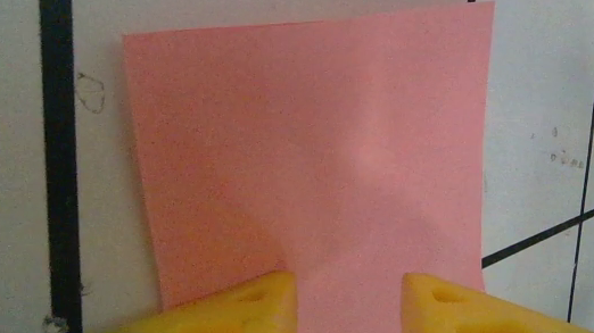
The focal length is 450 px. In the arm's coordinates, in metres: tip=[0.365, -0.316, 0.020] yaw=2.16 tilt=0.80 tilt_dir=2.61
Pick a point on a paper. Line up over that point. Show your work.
Paper: at (305, 149)
Spot straight below the gripper: (319, 278)
Error right in the picture ≈ -0.004 m
Error up in the picture ≈ 0.029 m
Picture right, in the arm's axes = (cos(yaw), sin(yaw)) = (cos(2.16), sin(2.16)) = (-0.556, 0.831)
Picture up, in the arm's axes = (-sin(yaw), cos(yaw)) = (-0.831, -0.556)
Move = error right · picture right + error up · picture up = -0.004 · (-0.556, 0.831) + 0.029 · (-0.831, -0.556) = (-0.022, -0.019) m
Goal = tip + move = (0.365, -0.316) + (-0.022, -0.019) = (0.343, -0.335) m
Distance to move = √((-0.022)² + (-0.019)²) = 0.029 m
Already lined up (within 0.02 m)? 0.029 ≥ 0.02, so no
